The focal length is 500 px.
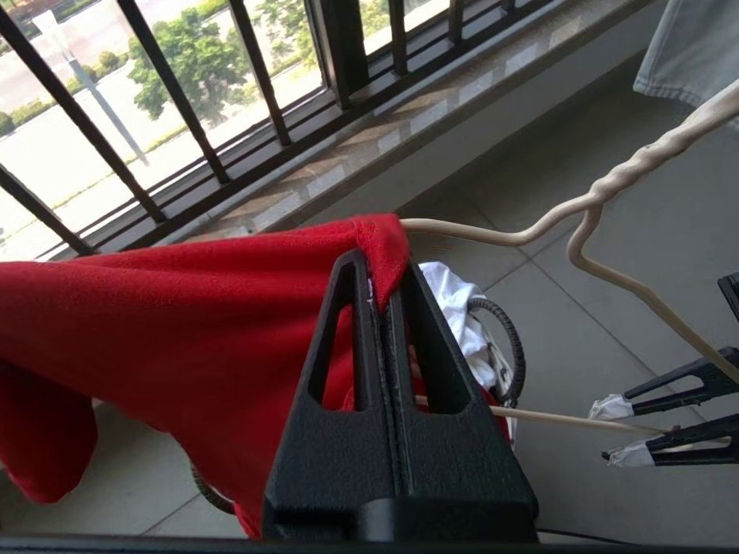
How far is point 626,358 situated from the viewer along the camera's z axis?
1.001 m

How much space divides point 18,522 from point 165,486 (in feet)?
1.060

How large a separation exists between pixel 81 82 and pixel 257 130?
312 millimetres

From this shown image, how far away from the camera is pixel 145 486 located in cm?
96.5

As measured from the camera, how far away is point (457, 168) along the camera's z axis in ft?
3.852

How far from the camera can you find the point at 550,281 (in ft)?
3.633

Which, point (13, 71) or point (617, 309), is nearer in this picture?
point (13, 71)

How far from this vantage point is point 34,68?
57.4cm

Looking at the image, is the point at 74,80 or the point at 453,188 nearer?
the point at 74,80

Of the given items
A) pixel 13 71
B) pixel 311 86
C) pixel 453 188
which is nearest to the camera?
pixel 13 71

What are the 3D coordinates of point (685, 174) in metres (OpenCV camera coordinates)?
(0.711, -0.232, 1.188)

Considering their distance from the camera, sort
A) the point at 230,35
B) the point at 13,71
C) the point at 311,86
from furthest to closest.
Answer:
1. the point at 311,86
2. the point at 230,35
3. the point at 13,71

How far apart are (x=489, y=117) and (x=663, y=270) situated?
0.481 meters

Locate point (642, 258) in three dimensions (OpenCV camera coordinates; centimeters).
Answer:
(57.3, -3.8, 110.2)

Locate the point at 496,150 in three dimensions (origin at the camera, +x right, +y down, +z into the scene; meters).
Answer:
(0.299, -0.302, 1.225)

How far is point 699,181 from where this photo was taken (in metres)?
1.174

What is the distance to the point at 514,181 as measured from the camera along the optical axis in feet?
4.106

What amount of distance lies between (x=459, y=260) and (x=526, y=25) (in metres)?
0.505

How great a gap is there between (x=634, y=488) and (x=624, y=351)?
25.3 cm

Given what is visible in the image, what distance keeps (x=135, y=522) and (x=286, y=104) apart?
0.863 meters

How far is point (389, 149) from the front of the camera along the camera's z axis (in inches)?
38.01

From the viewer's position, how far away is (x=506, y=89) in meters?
1.046

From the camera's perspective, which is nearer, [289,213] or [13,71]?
[13,71]
